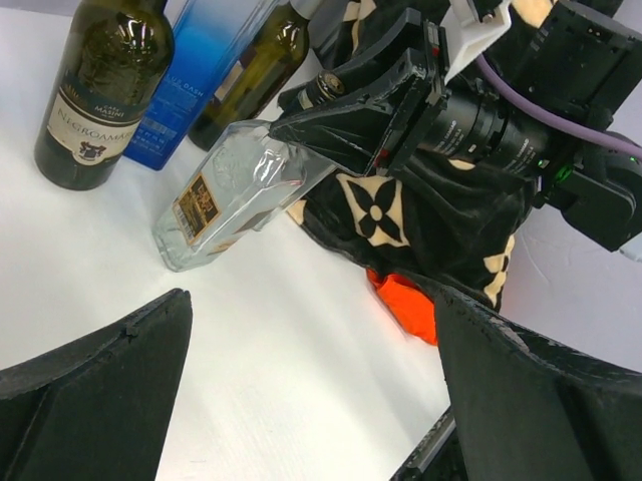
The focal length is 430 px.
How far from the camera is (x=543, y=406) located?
0.254 feet

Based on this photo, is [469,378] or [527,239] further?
[527,239]

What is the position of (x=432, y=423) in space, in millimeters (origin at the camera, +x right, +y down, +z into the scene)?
(163, 269, 634)

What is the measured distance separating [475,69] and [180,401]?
389mm

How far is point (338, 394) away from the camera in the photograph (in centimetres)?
54.8

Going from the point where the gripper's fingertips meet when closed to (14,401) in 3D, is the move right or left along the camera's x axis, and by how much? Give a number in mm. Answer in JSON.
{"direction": "left", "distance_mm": 41}

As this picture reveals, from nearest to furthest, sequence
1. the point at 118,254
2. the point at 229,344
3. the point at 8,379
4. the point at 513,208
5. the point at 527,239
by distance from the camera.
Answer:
1. the point at 8,379
2. the point at 118,254
3. the point at 229,344
4. the point at 513,208
5. the point at 527,239

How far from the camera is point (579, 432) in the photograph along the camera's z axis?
67mm

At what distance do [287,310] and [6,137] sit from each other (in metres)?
0.36

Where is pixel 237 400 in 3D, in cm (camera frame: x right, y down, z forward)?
(-9.0, 17.0, 45.9)

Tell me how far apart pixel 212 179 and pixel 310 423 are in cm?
30.4

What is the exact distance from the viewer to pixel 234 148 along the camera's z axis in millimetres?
367

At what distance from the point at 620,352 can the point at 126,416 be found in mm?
857

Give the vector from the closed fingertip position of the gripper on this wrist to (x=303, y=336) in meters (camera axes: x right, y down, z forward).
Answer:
(-0.019, 0.103, 0.405)

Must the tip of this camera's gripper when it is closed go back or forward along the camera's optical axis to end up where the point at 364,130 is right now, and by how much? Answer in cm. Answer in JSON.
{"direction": "forward", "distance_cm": 15.8}

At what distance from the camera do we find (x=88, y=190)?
0.46 metres

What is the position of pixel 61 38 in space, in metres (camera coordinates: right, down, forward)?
(-0.315, -0.245, 0.519)

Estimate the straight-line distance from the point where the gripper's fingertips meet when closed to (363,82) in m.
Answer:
0.22

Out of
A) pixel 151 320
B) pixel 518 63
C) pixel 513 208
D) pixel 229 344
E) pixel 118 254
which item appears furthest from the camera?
pixel 513 208

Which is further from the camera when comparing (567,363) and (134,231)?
(134,231)

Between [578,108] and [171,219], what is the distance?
1.217ft

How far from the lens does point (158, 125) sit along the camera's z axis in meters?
0.46

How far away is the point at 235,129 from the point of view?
1.196 ft

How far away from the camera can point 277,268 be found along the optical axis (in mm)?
576

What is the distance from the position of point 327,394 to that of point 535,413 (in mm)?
485

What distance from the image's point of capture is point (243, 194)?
0.37m

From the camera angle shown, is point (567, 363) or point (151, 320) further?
point (151, 320)
